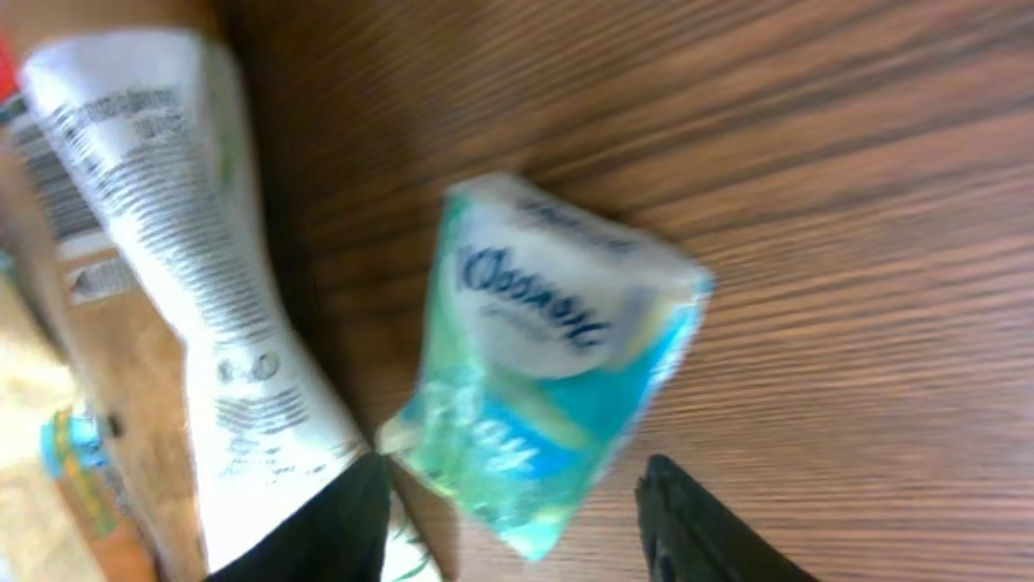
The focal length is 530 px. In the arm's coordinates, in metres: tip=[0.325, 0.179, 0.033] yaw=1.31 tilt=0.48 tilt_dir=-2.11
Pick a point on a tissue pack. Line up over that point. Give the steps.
Tissue pack: pixel (550, 350)
Going straight down, the gripper lands at: (536, 450)
Offset right in the image: about 0.002 m
Offset up in the image: about 0.022 m
Image right, in the arm's axes = (cos(yaw), sin(yaw)) = (cos(1.31), sin(1.31)) = (0.258, 0.966)
Image up, in the arm's axes = (-sin(yaw), cos(yaw)) = (-0.966, 0.258)
Move = offset right * image right + offset up * image up = 0.002 * (0.258, 0.966) + 0.022 * (-0.966, 0.258) = (-0.021, 0.008) m
New position = tip + move = (0.325, 0.179) + (-0.021, 0.008) = (0.304, 0.187) m
Distance to move = sqrt((-0.021)^2 + 0.008^2) = 0.022 m
Lined up before the move (within 0.02 m)? 0.022 >= 0.02, so no
